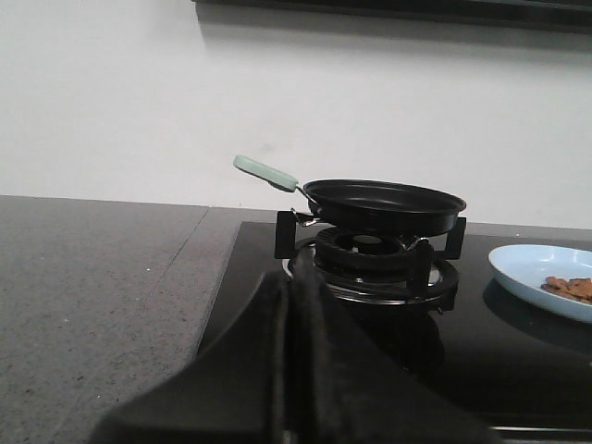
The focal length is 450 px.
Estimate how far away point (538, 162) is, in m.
0.748
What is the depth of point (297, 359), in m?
0.092
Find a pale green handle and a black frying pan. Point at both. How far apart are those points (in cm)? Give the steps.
Pale green handle: at (282, 180), depth ≈ 42.5 cm
Black frying pan: at (398, 203), depth ≈ 52.9 cm
Gap across the image ≈ 13.3 cm
Depth gap = 52.9 - 42.5 = 10.4 cm
Distance = sqrt(gap across the image^2 + depth gap^2) = sqrt(13.3^2 + 10.4^2) = 16.9 cm
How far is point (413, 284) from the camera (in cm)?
40.8
